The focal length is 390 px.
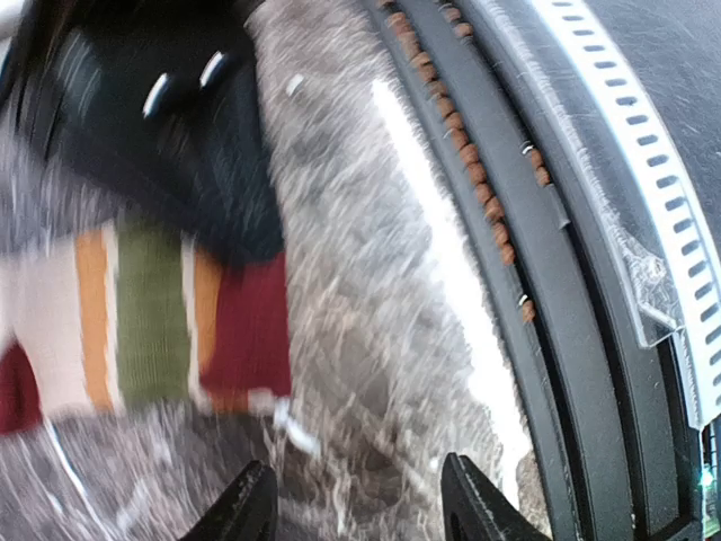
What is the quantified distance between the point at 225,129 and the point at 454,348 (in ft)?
0.345

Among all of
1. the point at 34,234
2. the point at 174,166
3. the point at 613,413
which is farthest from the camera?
the point at 34,234

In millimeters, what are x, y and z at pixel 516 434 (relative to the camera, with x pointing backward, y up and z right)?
(-127, -60, 62)

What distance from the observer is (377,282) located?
0.452 feet

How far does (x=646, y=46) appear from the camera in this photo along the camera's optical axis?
14.7 cm

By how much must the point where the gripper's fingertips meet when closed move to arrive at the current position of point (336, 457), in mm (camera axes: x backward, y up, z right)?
(-36, -12, -8)

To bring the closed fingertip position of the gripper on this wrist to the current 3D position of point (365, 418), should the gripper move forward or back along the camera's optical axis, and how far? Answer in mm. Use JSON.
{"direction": "forward", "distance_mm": 38}

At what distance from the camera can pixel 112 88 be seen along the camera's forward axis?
70mm

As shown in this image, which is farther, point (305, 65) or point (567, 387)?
point (305, 65)

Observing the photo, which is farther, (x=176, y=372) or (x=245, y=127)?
(x=176, y=372)

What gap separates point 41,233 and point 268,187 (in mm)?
129

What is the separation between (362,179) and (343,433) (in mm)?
94

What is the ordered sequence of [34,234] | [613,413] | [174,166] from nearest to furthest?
[174,166], [613,413], [34,234]

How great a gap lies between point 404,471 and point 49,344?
0.539 feet

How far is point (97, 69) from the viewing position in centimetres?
6.6

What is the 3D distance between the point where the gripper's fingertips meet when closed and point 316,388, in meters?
0.045

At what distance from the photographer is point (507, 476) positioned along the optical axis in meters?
0.124

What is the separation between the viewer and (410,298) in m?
0.136

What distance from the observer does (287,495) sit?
4.99 inches

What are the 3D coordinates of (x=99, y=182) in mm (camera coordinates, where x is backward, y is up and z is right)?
(-98, 27, -76)

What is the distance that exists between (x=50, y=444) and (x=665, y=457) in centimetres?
28.4

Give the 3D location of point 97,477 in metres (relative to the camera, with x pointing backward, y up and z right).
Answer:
(-0.129, -0.091, -0.112)

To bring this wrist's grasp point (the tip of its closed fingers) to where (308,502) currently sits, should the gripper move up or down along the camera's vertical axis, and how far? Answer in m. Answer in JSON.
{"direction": "down", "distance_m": 0.031}

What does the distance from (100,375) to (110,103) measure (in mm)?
115

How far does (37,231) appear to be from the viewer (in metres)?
0.148

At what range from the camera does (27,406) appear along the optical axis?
13.4cm

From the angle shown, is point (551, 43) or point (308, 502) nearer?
point (308, 502)
